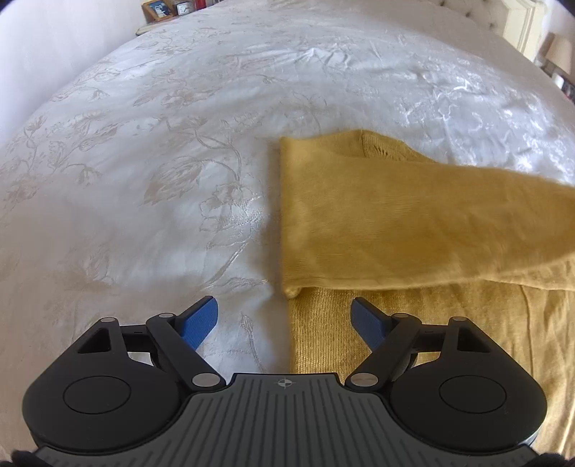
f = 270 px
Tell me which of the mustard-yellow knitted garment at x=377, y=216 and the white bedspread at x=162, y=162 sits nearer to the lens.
the mustard-yellow knitted garment

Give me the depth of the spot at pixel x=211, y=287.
about 168mm

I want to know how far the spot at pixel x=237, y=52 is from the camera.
about 394mm

